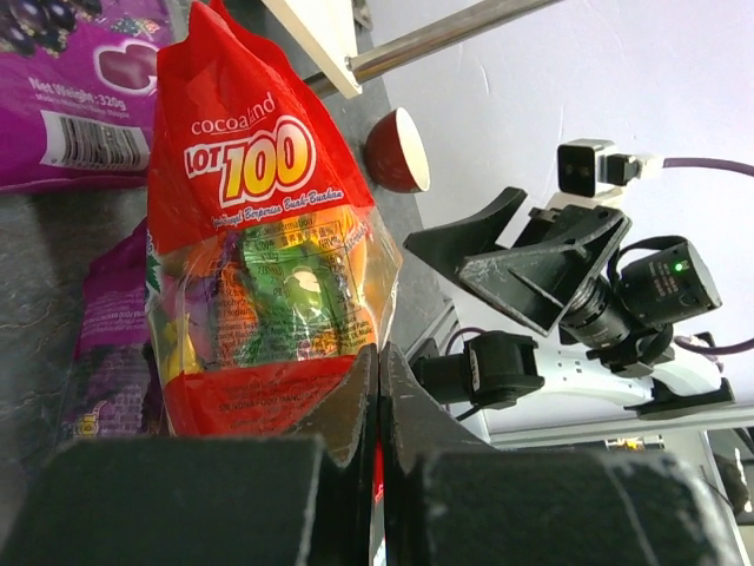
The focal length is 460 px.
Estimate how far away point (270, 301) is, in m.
0.146
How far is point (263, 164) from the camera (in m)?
0.150
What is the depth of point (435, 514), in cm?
3.1
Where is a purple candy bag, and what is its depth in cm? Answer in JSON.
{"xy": [77, 58], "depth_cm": 19.5}
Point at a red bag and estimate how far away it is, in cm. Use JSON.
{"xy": [276, 258], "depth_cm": 14.9}
